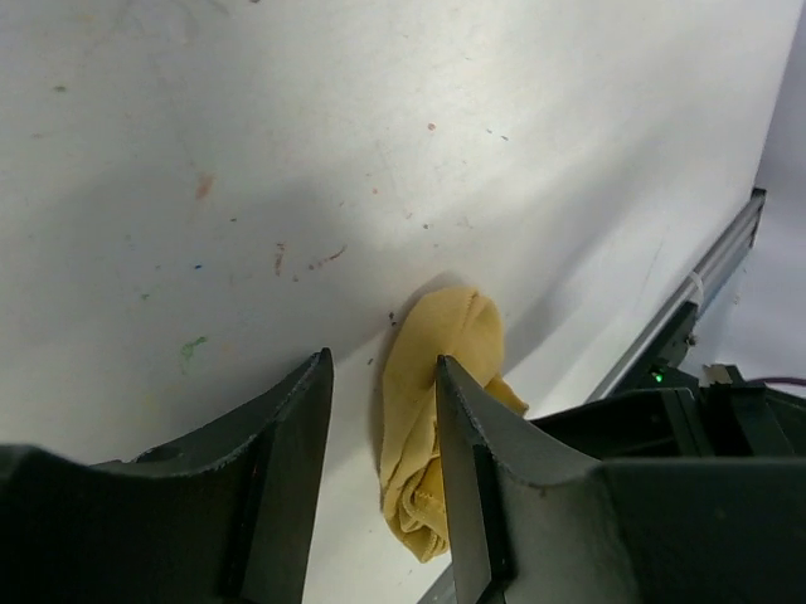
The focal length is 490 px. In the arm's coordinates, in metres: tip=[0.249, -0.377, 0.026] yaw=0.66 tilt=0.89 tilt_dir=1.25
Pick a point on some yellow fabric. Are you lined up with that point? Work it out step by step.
Yellow fabric: pixel (455, 321)
Going straight down, the gripper lands at: (350, 346)
Gap right in the image ≈ 0.034 m
Gap up in the image ≈ 0.001 m
Image right, in the arm's axes = (cos(yaw), sin(yaw)) = (cos(0.66), sin(0.66)) = (0.790, 0.613)
Image up, in the arm's axes = (-sin(yaw), cos(yaw)) = (-0.613, 0.790)
Move = gap right × image right + gap up × image up = 0.034 × (0.790, 0.613) + 0.001 × (-0.613, 0.790) = (0.026, 0.022) m
New position = tip + move = (0.249, -0.377) + (0.026, 0.022) = (0.275, -0.355) m
Length of the move = √(0.026² + 0.022²) = 0.034 m
Lined up (within 0.02 m)? 0.034 ≥ 0.02, so no
